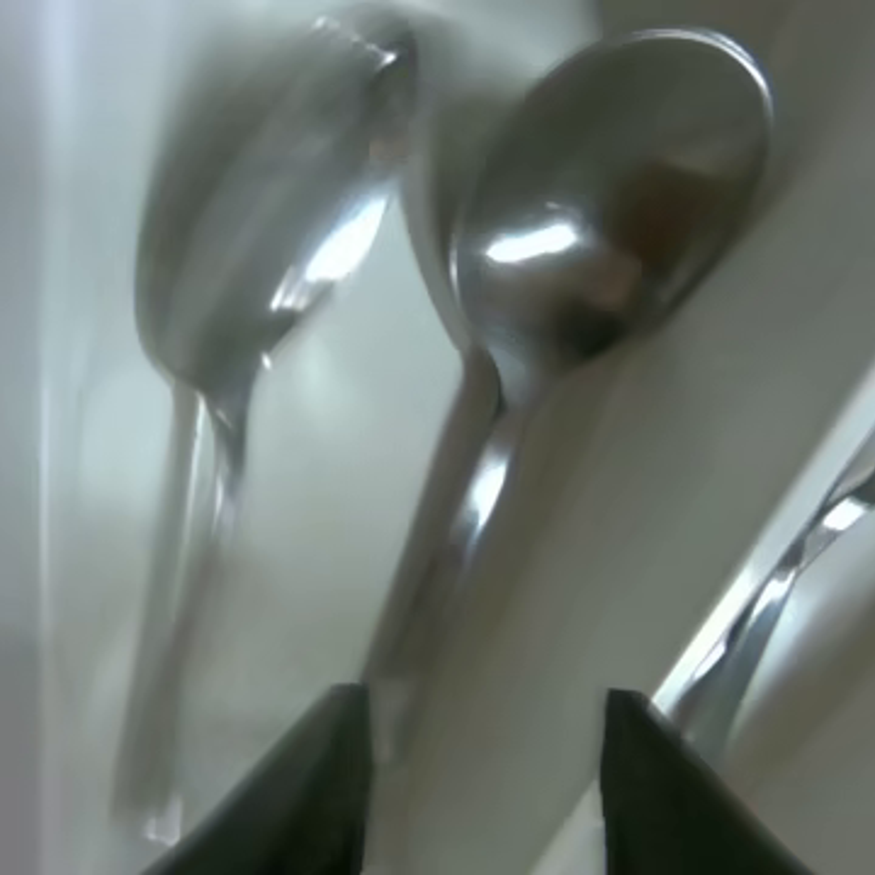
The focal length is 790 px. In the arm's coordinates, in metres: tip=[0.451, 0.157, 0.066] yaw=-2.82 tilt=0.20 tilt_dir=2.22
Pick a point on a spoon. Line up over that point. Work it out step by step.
Spoon: pixel (251, 258)
Where the gripper would land: (457, 404)
Error right in the picture ≈ -0.034 m
Error up in the picture ≈ 0.030 m
Picture right, in the arm's axes = (cos(yaw), sin(yaw)) = (cos(-2.82), sin(-2.82)) = (-0.949, -0.316)
Picture up, in the arm's axes = (-sin(yaw), cos(yaw)) = (0.316, -0.949)
Move = error right × picture right + error up × picture up = -0.034 × (-0.949, -0.316) + 0.030 × (0.316, -0.949) = (0.042, -0.018) m
Goal = tip + move = (0.451, 0.157) + (0.042, -0.018) = (0.493, 0.139) m
Distance to move = √(0.042² + (-0.018)²) = 0.046 m
Lined up to begin with (within 0.02 m)? 0.046 ≥ 0.02, so no
